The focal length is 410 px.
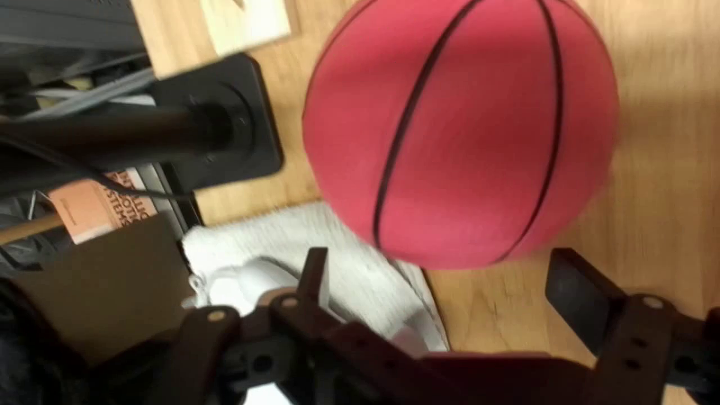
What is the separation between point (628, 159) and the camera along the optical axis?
0.694 ft

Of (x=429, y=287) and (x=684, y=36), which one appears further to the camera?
(x=429, y=287)

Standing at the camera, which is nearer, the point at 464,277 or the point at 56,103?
the point at 464,277

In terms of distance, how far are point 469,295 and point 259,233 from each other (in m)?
0.144

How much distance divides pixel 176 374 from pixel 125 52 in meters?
1.227

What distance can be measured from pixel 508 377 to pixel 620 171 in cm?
17.0

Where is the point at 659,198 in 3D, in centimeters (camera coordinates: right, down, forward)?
(15.2, -0.3, 21.2)

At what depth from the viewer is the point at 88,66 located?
1.218 meters

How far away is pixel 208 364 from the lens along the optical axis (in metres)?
0.089

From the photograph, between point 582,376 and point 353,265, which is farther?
point 353,265

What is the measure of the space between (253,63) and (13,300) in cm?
47.2

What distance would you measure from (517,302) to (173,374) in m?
0.213

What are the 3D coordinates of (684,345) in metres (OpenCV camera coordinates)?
(0.085, 0.037, 0.110)

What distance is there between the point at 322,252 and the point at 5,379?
0.514 meters

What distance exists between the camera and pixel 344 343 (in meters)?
0.090

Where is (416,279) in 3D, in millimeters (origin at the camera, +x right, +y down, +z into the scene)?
(34, 47, 260)

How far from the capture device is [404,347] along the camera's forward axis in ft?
0.764

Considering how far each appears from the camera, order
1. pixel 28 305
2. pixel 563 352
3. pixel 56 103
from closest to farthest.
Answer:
pixel 563 352, pixel 28 305, pixel 56 103

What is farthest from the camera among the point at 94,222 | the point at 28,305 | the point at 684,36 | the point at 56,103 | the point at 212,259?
the point at 56,103

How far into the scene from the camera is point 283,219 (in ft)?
0.889

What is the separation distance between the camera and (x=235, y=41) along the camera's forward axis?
0.823ft

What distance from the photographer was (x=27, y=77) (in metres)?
1.236

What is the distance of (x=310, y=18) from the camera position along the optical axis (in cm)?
24.3
